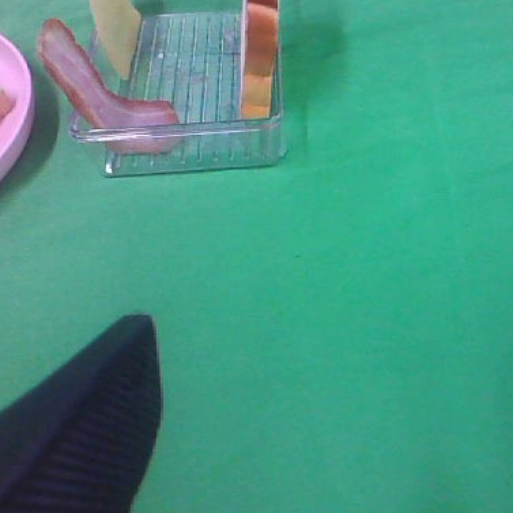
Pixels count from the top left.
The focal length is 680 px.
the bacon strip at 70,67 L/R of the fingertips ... Left.
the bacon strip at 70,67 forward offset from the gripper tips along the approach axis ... 32.5 centimetres.
